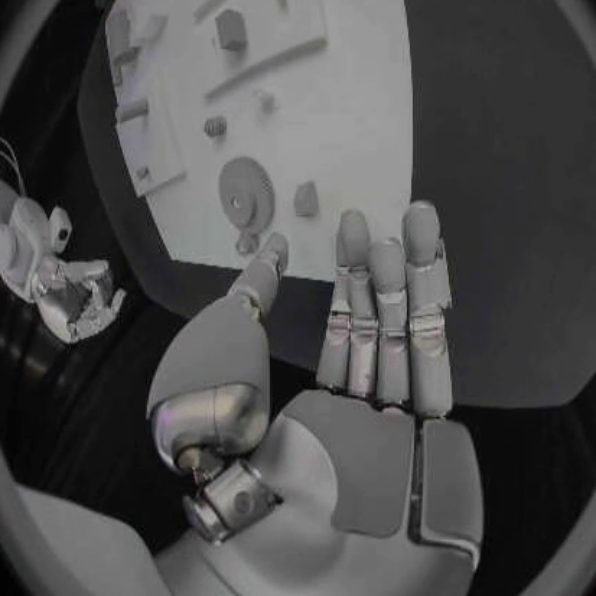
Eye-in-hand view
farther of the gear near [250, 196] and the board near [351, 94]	gear
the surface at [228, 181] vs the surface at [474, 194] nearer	surface at [474, 194]
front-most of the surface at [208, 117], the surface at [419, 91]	surface at [419, 91]
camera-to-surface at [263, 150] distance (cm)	15.0
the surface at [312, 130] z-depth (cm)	12.7
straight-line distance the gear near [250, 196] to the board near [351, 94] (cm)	10.8
